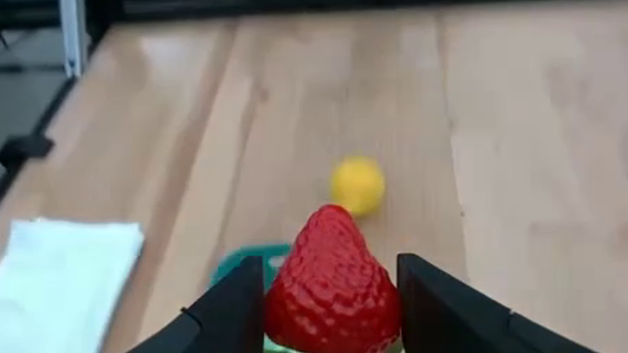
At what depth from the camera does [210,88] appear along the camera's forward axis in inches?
18.90

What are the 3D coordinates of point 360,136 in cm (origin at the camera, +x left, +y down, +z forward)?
(-4.1, -3.6, 41.4)

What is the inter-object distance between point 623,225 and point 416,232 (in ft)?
0.480

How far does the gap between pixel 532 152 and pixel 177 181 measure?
307 millimetres

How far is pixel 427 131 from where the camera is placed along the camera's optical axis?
1.353 feet

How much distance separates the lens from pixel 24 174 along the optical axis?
16.60 inches

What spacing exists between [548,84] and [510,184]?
13.1 centimetres

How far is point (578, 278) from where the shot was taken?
312 millimetres

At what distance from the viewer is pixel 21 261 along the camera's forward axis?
34.5 centimetres

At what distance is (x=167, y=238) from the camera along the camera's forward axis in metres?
0.360

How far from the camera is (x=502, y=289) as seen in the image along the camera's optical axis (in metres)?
0.311

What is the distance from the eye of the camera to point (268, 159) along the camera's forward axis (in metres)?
0.407

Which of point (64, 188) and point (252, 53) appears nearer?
point (64, 188)

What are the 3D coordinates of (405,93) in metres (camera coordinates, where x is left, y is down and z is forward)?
(-0.088, -0.080, 0.447)

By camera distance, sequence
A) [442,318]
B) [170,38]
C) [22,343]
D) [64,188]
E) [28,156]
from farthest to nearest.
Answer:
1. [170,38]
2. [28,156]
3. [64,188]
4. [22,343]
5. [442,318]

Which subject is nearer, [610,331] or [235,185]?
[610,331]

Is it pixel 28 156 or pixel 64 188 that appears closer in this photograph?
pixel 64 188

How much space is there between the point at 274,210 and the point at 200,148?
108mm

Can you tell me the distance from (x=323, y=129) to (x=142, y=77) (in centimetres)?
23.0

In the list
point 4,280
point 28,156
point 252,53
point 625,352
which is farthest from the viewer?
point 252,53

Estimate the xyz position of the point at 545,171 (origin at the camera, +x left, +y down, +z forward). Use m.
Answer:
(-0.185, -0.004, 0.372)

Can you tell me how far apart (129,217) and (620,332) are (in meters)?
0.366

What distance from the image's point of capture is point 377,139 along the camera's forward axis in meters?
0.411
